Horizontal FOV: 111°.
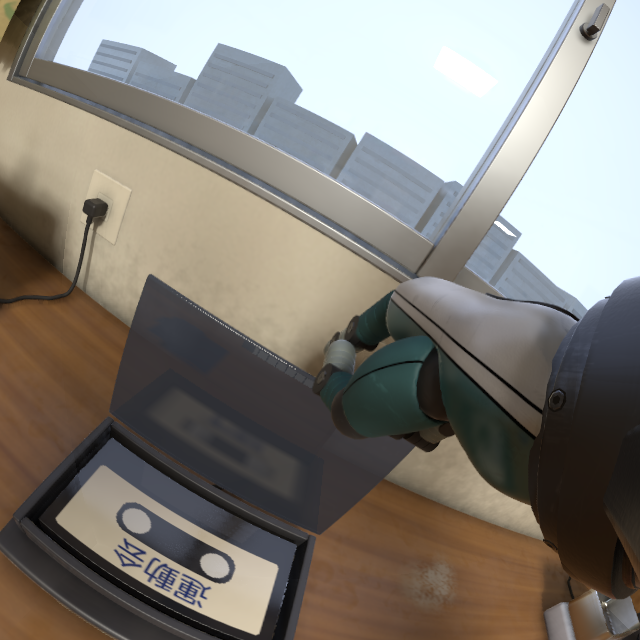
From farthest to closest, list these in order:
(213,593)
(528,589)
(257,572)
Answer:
(528,589), (257,572), (213,593)

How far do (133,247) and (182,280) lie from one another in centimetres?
8.8

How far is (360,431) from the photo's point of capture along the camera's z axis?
4.43 inches

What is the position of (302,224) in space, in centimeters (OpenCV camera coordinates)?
(-1.9, -10.2, 34.2)

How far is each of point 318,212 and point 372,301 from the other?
11.5cm

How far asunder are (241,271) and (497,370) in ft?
1.13

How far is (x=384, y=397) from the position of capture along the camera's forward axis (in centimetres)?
9.4

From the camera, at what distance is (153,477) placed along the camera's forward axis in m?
0.23

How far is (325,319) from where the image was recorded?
0.38 m

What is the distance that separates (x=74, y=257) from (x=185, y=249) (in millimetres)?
219

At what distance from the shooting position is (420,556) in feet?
1.14

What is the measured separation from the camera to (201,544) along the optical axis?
0.659ft

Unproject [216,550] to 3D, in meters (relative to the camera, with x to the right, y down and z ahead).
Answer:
(-0.080, 0.178, 0.203)

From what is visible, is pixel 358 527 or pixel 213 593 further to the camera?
pixel 358 527

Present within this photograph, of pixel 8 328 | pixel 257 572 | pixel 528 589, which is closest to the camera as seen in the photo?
pixel 257 572

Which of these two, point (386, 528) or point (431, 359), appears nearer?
point (431, 359)

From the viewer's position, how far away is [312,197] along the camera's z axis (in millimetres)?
341

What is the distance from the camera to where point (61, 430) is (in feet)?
0.81

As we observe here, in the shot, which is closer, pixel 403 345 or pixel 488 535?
pixel 403 345

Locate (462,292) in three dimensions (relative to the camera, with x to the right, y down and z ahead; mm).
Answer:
(45, -9, 98)

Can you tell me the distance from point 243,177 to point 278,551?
37.0 centimetres

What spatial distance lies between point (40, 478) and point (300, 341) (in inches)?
12.72

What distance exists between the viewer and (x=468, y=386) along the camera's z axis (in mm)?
66
